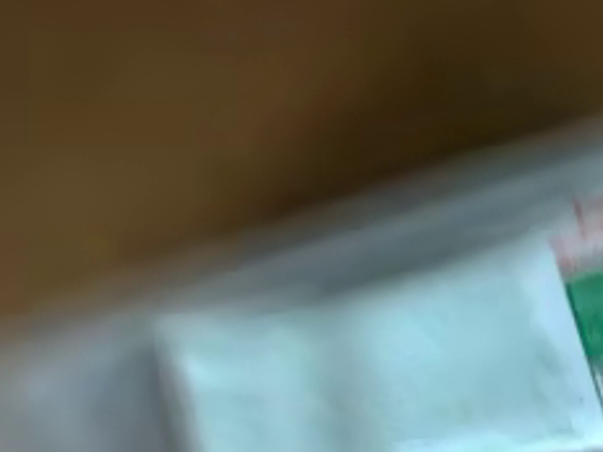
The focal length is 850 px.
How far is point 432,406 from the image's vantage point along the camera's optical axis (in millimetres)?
171

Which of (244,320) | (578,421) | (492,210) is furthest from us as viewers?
(492,210)

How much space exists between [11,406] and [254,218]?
3.22 inches

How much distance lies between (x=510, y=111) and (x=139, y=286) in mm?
106

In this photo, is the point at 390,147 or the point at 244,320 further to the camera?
the point at 390,147

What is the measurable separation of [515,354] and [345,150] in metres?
0.076

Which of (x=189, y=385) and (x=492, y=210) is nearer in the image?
(x=189, y=385)

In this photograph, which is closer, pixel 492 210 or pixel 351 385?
pixel 351 385

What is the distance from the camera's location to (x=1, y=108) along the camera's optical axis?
0.750 feet

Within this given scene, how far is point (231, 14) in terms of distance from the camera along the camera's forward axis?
223 millimetres

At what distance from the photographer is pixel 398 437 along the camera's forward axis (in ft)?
0.565

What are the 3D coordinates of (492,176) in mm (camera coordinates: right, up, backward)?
(49, 13, -216)

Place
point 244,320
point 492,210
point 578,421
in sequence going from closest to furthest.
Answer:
point 578,421, point 244,320, point 492,210

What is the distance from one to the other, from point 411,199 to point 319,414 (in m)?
0.065

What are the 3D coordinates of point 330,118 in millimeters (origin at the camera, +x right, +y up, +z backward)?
(8, 27, -220)

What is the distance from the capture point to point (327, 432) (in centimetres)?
17.8

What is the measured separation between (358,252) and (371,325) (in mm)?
42

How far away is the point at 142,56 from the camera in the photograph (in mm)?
225

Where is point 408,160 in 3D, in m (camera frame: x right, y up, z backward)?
(0.028, 0.016, -0.218)

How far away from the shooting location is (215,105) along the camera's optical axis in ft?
0.731

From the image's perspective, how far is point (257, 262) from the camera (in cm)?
22.2

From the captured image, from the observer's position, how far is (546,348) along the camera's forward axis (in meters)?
0.166
